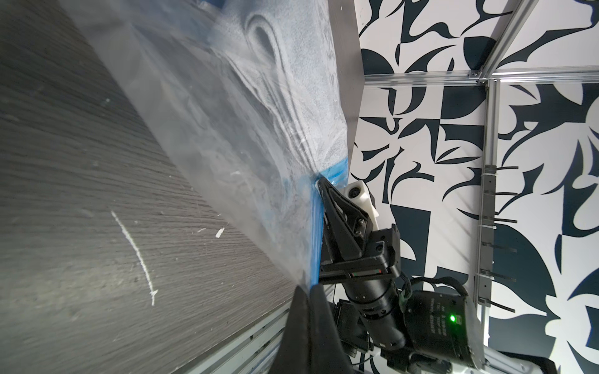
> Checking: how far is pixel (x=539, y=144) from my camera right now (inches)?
about 26.1 inches
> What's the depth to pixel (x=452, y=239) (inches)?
about 27.1 inches
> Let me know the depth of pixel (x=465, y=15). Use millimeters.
about 587 millimeters
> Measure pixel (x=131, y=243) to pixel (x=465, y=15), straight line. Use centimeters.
about 86.5 centimeters
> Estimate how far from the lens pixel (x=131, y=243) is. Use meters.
about 0.143 meters
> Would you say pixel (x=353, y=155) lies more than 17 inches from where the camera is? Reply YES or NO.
YES
